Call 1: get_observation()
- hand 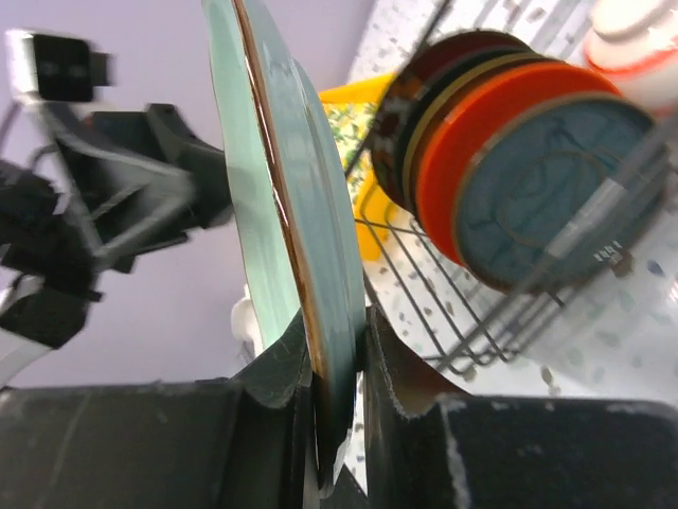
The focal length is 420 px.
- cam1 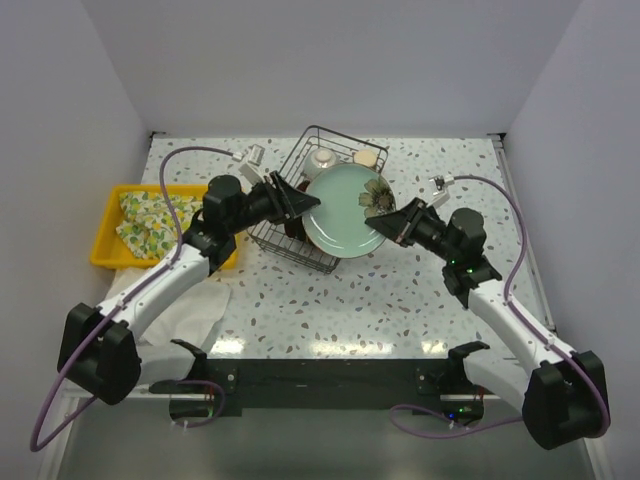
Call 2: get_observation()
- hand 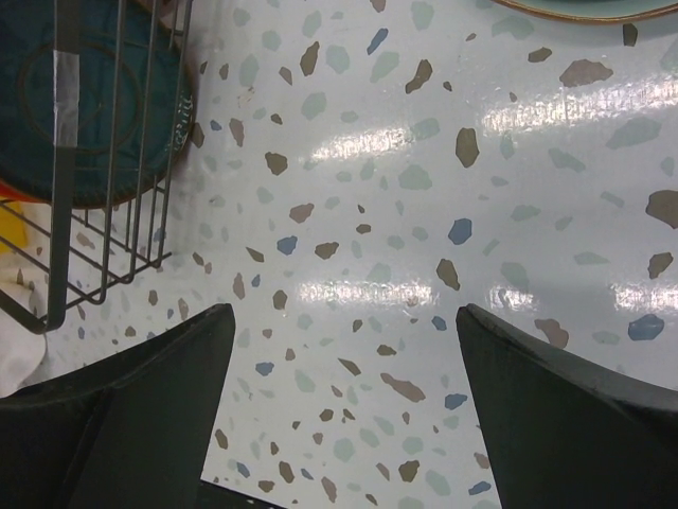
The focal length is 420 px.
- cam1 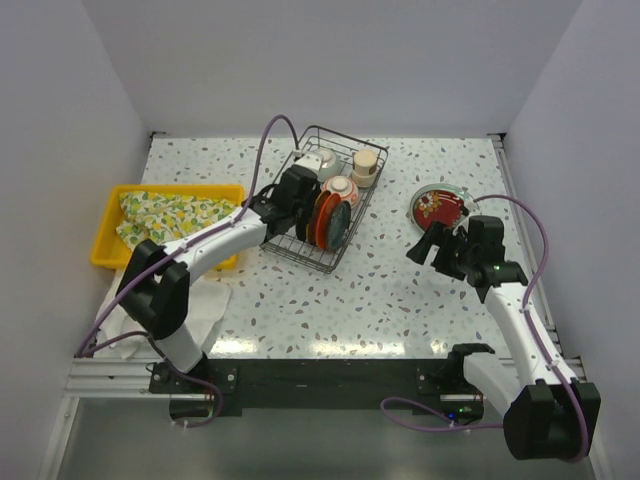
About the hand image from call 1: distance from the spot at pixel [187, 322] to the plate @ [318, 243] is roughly 80.1 centimetres
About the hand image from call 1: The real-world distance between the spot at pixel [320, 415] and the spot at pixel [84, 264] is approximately 30.7 centimetres.
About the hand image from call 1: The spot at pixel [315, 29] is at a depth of 78.5 centimetres.
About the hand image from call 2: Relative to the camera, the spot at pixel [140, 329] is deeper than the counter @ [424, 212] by 15.4 centimetres.
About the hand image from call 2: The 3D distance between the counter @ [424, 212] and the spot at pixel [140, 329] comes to 30.2 centimetres.
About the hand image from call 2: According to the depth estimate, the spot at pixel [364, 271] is 26.7 centimetres from the camera.
